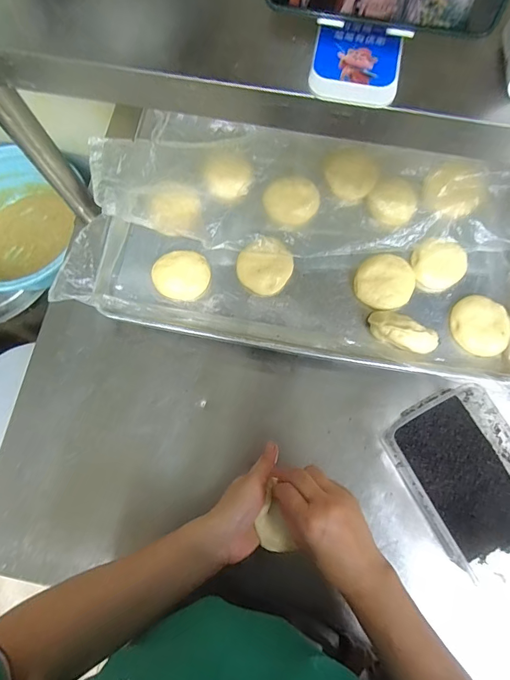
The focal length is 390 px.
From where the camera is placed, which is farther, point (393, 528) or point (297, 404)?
point (297, 404)

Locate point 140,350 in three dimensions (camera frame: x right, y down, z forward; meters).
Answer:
(-0.167, 0.015, 0.565)

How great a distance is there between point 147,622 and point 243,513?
0.123m

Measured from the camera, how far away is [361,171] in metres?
0.607

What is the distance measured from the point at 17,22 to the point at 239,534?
510 millimetres

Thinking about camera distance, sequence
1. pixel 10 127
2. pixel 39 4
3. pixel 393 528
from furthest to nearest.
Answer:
pixel 393 528, pixel 10 127, pixel 39 4

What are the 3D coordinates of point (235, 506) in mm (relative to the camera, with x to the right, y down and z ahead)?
(-20, 172, 399)

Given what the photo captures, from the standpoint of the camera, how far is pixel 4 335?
1.007 m

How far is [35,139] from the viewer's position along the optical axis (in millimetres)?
452

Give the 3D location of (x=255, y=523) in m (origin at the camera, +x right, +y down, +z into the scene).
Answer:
(0.001, 0.199, 0.422)

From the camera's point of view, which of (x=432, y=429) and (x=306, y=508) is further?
(x=432, y=429)

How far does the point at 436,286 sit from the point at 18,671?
0.637m

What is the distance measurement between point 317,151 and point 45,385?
0.539m

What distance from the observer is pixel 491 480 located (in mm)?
502

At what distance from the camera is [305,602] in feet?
1.820

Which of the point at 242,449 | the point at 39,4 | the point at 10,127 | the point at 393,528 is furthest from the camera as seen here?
the point at 242,449

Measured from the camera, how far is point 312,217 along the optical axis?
588mm

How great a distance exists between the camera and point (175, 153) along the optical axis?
1.502ft

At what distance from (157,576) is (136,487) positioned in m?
0.179

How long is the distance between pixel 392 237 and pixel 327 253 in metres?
0.093

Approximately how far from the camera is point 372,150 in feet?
2.007

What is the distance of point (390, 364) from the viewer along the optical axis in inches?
20.45

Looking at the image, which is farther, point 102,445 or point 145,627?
point 102,445
